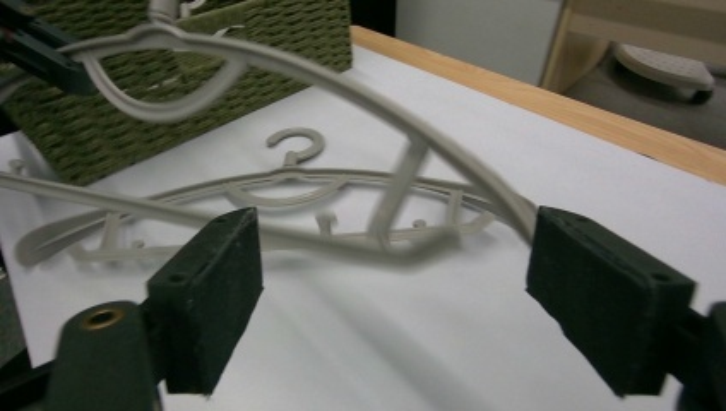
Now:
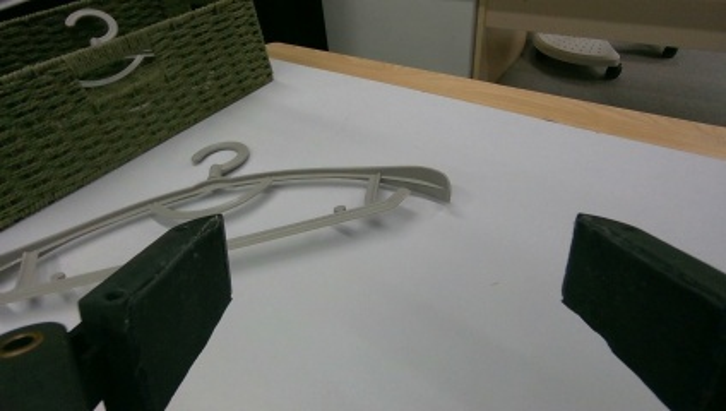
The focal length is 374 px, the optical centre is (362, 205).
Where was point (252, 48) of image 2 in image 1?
[338, 33]
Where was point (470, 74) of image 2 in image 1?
[540, 81]
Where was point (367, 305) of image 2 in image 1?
[439, 332]
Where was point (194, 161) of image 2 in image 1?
[269, 144]
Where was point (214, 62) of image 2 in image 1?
[300, 43]
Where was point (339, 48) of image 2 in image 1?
[409, 36]
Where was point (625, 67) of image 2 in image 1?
[717, 93]
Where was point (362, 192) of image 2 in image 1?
[441, 207]
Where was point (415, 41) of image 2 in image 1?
[487, 37]
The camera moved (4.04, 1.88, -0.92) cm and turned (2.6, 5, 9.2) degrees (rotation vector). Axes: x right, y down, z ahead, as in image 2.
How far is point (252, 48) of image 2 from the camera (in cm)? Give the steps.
Same point in image 1: (338, 33)
Lens distortion: small
With the camera's turn undone = (338, 33) rotated by (-2.6, -5, -9.2) degrees = (280, 60)
Shift in x = 280 - 252 = 28 px
Pixels from centre = 280 - 362 = -82 px
Depth = (focal length * move right - pixels from centre * move ahead) / shift = (374 * 4.04 - (-82) * (-0.92)) / 28 = (1510.96 - 75.44) / 28 = 1435.52 / 28 = 51.3 cm
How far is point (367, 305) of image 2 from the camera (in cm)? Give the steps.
Same point in image 1: (439, 332)
Lens distortion: small
With the camera's turn undone = (439, 332) rotated by (-2.6, -5, -9.2) degrees = (427, 337)
Shift in x = 427 - 367 = 60 px
Pixels from centre = 427 - 362 = 65 px
Depth = (focal length * move right - pixels from centre * move ahead) / shift = (374 * 4.04 - 65 * (-0.92)) / 60 = (1510.96 - (-59.8)) / 60 = 1570.76 / 60 = 26.2 cm
